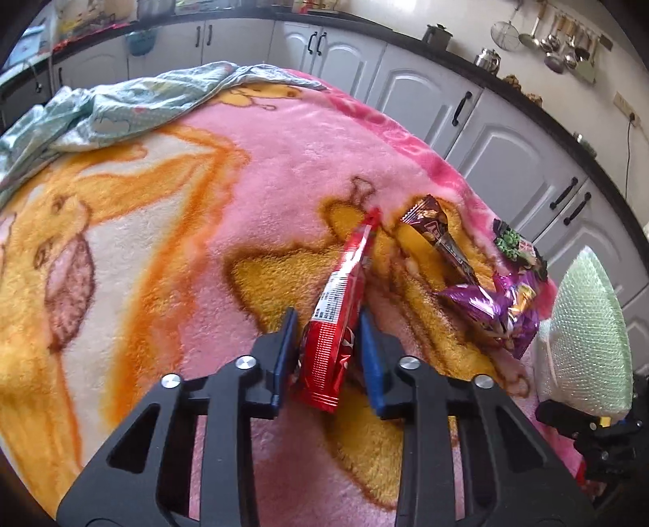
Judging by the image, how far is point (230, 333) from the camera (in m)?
0.109

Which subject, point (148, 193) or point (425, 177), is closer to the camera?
point (148, 193)

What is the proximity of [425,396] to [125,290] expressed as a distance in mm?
145

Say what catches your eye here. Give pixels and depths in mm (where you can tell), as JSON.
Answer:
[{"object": "purple wrapper", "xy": [487, 312], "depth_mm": 132}, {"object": "pink blanket", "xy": [284, 162], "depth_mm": 198}, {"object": "brown wrapper", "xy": [438, 235], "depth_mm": 164}, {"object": "long red wrapper", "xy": [341, 292], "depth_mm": 117}, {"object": "crumpled blue-green cloth", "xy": [122, 106]}]

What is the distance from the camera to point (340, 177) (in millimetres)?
202

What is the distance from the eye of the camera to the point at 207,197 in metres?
0.155

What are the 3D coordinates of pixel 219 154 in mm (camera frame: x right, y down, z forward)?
(-90, -89, 187)

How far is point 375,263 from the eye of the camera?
0.157 m

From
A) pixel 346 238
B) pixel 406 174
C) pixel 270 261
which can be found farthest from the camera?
pixel 406 174

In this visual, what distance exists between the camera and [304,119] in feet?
0.852

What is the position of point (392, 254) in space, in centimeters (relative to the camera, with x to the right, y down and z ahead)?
(4.6, -0.2, 16.5)

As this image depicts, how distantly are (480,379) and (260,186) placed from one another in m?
0.174

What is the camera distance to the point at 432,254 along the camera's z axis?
17.4 cm

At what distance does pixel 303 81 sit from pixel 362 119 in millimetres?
152

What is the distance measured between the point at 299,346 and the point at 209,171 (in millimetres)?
147

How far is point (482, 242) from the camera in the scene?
207 mm

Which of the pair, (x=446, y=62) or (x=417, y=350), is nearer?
(x=417, y=350)

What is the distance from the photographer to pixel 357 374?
4.43 inches
